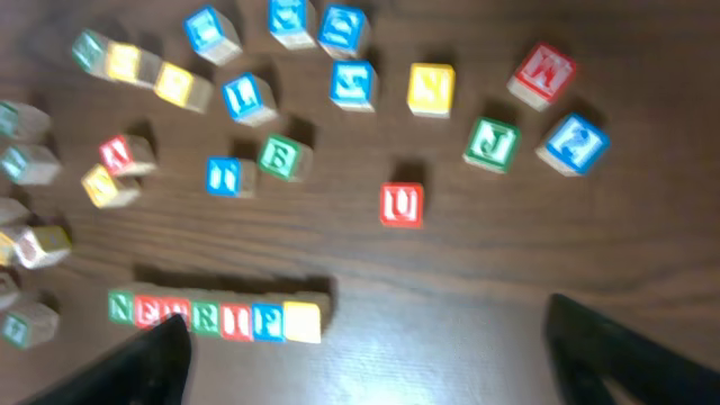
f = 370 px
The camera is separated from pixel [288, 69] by 0.323 m.
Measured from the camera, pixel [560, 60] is 0.244 m away.
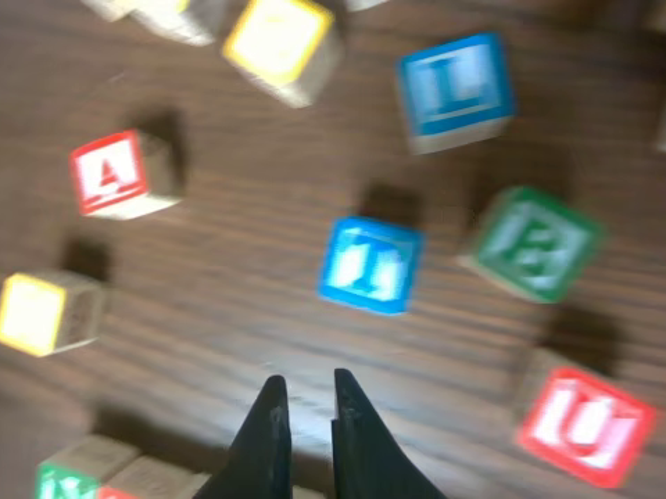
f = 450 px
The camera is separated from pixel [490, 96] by 0.156 m.
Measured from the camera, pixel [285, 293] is 0.198 m away.
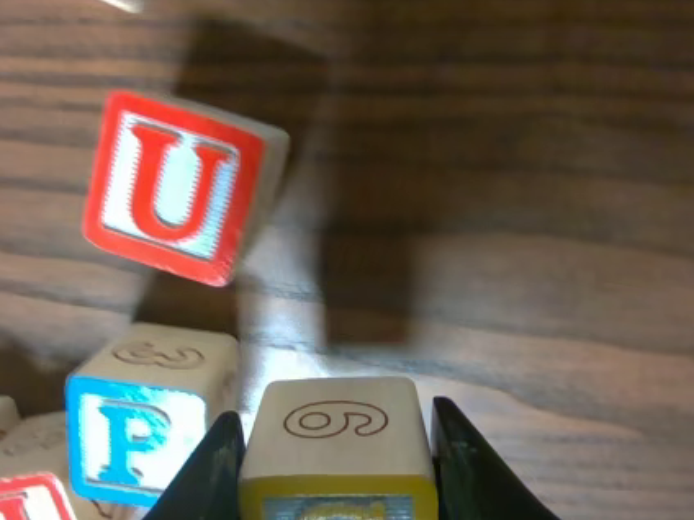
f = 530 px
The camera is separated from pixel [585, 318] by 0.131 m.
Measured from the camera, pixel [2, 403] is 0.142 m away.
